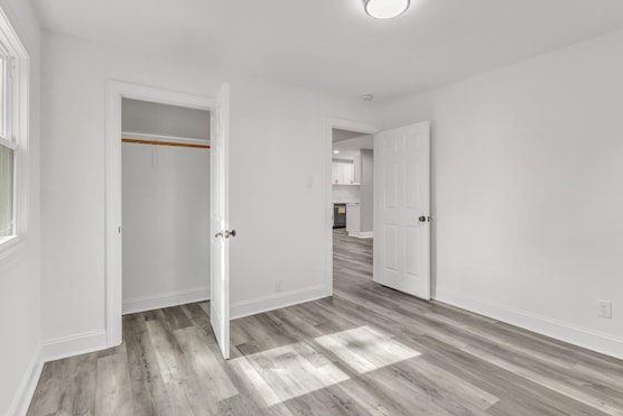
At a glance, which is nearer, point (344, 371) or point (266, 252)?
point (344, 371)

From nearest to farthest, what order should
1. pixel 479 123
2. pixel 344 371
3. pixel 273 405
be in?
pixel 273 405 → pixel 344 371 → pixel 479 123

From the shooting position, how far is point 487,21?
7.22 feet

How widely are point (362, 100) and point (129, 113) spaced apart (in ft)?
9.39

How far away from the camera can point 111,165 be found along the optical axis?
2631mm

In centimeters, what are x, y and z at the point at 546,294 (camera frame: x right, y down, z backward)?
(209, 76, -278)

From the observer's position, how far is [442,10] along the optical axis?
2072 mm

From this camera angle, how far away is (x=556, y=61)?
8.66ft

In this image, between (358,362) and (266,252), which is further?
(266,252)

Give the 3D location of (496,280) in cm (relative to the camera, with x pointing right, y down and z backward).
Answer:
(186, 72, -314)

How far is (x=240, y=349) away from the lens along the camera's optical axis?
2.60 metres

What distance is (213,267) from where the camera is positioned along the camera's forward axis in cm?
299

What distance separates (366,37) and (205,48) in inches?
54.1

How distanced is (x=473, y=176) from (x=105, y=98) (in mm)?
3521

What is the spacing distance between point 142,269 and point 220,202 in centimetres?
151

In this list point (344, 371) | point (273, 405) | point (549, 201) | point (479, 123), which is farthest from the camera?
point (479, 123)

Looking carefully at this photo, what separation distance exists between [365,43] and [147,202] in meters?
2.73

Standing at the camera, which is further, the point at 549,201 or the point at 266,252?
the point at 266,252

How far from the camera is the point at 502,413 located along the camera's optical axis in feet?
5.93

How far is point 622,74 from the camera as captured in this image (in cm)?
231

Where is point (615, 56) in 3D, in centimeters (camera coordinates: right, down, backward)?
(234, -116, -233)

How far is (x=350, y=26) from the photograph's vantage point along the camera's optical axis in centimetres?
230

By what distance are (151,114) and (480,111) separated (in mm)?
3774
